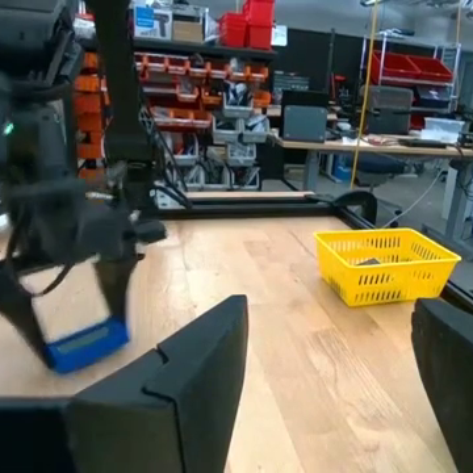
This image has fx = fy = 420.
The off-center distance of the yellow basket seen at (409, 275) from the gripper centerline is 12.8 centimetres right.
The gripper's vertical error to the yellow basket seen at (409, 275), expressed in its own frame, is 15.3 centimetres down.
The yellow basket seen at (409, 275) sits 48.5 centimetres from the camera.
